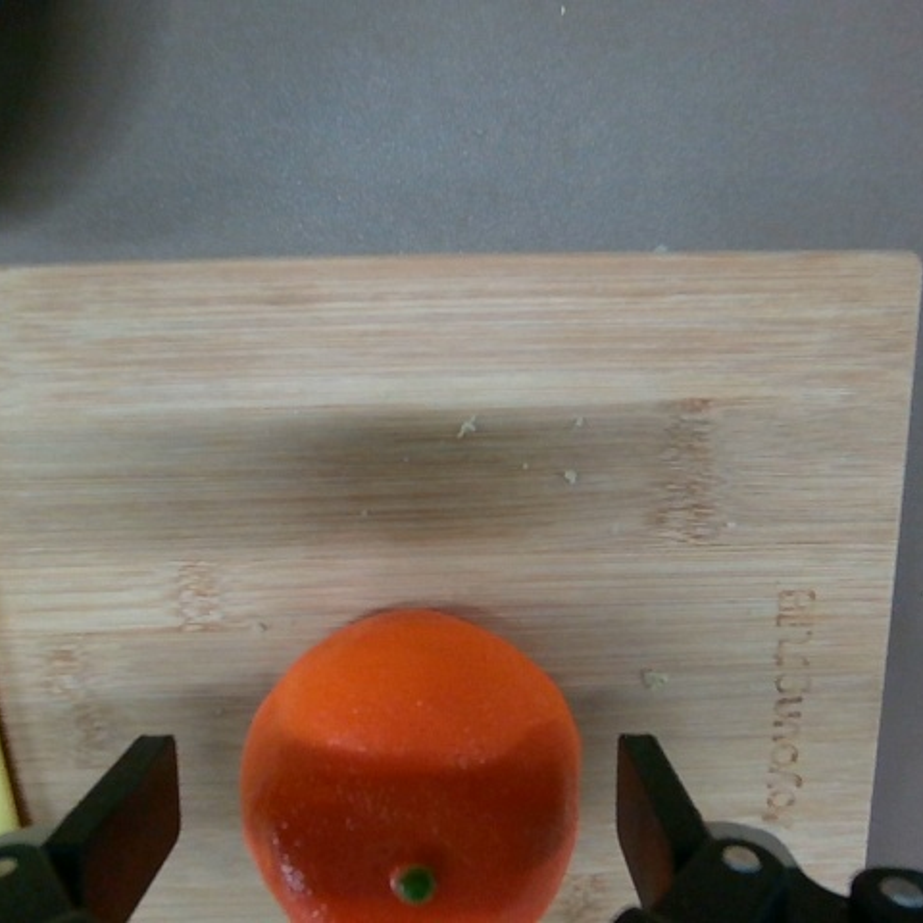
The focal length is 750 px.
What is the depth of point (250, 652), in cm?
19.0
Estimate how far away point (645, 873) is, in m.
0.127
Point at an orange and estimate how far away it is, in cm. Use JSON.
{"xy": [412, 762], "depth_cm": 14.3}
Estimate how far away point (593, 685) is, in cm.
19.4
